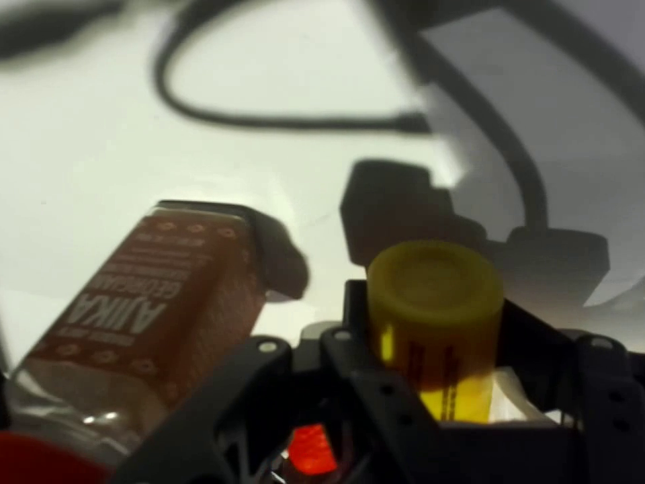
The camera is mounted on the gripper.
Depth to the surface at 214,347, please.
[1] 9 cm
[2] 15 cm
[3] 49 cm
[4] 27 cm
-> 2
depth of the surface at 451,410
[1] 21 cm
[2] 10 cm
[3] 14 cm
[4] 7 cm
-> 3
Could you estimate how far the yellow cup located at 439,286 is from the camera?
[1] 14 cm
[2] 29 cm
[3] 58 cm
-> 1
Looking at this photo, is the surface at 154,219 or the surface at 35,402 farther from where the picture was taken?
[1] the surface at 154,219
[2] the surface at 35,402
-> 1
